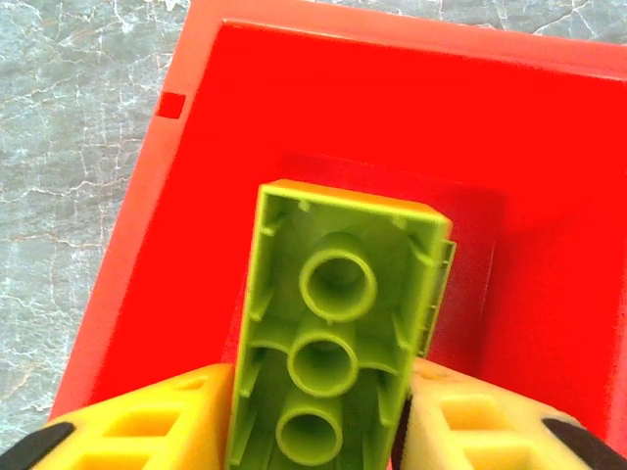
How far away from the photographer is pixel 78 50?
195 mm

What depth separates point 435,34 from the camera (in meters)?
0.091

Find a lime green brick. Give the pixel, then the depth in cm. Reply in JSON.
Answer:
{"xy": [338, 353], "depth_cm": 7.5}

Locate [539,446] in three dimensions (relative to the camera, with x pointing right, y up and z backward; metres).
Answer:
(0.034, -0.031, -0.056)

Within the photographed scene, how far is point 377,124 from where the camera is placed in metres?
0.129

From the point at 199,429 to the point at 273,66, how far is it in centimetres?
9.2

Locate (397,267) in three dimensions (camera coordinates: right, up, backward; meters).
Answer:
(0.017, -0.006, -0.072)

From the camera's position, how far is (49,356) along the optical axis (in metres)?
0.168

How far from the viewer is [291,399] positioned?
74 mm

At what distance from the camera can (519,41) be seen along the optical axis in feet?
0.290

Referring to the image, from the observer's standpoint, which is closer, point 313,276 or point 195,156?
point 313,276

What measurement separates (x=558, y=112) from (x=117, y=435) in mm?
121

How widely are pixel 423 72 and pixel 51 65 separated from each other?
194 mm

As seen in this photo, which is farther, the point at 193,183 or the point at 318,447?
the point at 193,183

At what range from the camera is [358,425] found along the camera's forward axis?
0.078m

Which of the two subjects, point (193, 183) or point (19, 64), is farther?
point (19, 64)

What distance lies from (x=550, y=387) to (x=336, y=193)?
73 millimetres

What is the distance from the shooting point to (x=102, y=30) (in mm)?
196
